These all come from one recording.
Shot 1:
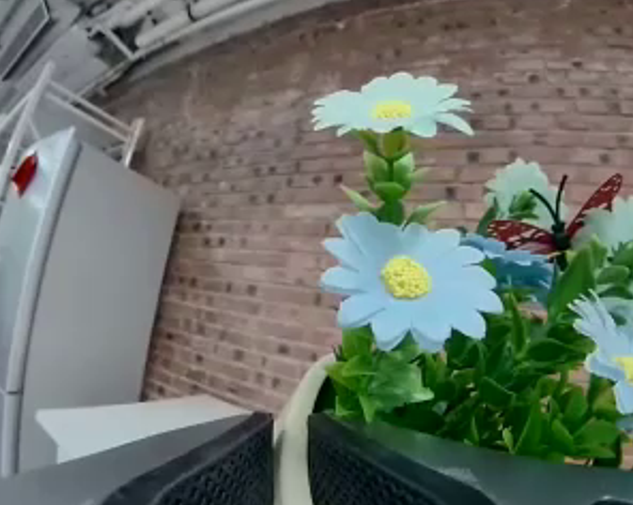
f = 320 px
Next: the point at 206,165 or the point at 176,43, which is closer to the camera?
The point at 206,165.

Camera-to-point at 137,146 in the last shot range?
Roughly 1.68 meters.

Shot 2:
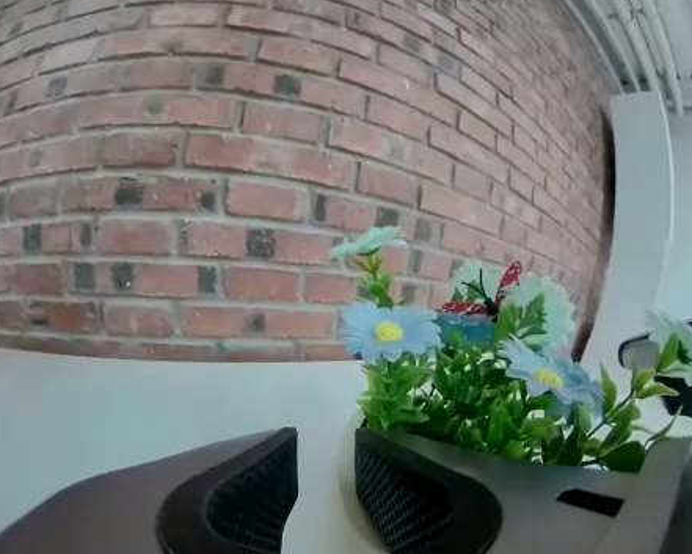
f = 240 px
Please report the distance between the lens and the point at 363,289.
Roughly 0.39 meters.

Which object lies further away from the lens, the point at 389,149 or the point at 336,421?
The point at 389,149.

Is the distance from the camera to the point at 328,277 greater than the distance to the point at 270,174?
Yep.

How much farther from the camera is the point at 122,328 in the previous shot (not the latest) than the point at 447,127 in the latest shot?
0.65 meters.

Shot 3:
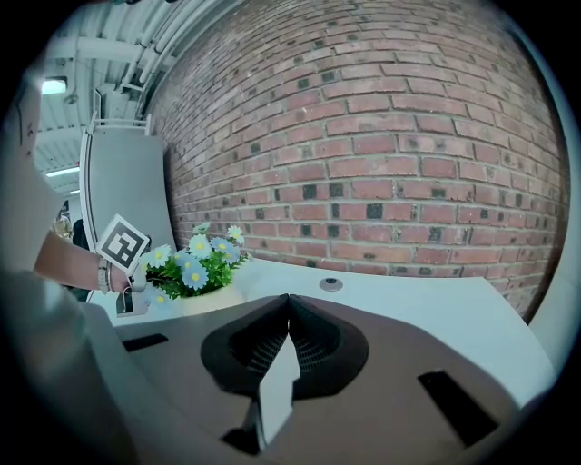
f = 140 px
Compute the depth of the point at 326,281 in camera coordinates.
Roughly 0.36 meters.

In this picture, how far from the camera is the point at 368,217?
Roughly 0.34 meters.

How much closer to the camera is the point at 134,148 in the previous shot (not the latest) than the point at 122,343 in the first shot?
0.83 meters.

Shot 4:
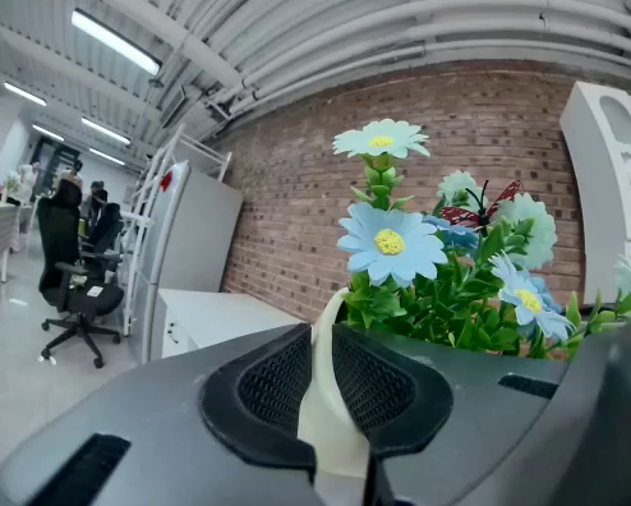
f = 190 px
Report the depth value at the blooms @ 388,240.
Roughly 0.10 meters.

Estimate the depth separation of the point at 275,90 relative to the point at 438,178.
Roughly 0.56 meters.

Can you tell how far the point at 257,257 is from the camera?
Roughly 1.39 meters.

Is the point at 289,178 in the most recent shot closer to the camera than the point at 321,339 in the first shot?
Nope.

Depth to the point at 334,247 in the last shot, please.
Roughly 1.06 meters.

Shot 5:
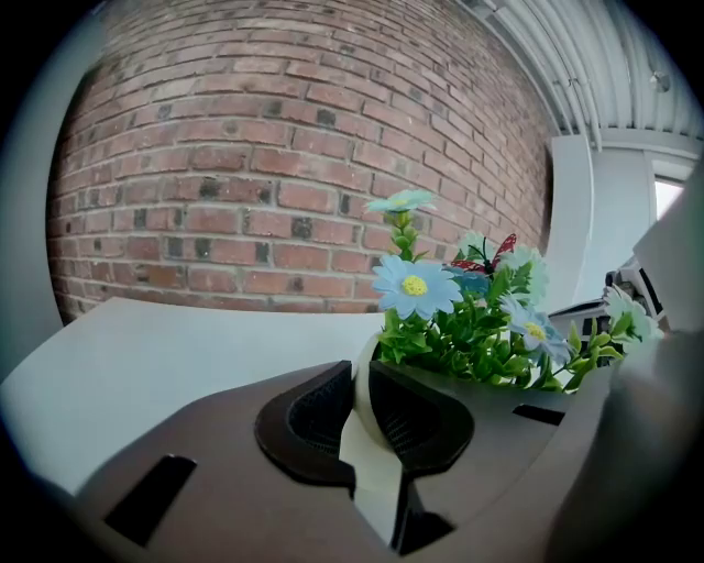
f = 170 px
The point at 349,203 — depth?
Roughly 0.32 meters.

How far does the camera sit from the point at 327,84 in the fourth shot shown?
Roughly 1.29 meters.

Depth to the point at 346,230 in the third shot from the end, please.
Roughly 0.37 meters.

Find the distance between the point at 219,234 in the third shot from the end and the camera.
Roughly 0.63 meters.

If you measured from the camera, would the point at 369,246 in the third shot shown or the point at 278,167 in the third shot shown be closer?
The point at 369,246 in the third shot shown.

